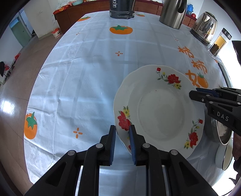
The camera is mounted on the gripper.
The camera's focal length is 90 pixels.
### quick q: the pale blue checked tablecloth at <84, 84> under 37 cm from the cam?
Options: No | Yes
Yes

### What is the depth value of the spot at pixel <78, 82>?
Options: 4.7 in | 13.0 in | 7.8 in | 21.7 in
7.8 in

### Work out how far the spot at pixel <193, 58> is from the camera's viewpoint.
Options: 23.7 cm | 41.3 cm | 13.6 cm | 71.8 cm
23.7 cm

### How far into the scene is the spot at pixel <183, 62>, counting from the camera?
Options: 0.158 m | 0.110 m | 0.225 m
0.225 m

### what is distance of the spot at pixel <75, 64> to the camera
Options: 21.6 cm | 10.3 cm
21.6 cm

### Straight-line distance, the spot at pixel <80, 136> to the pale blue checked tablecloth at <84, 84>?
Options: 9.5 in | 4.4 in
4.4 in

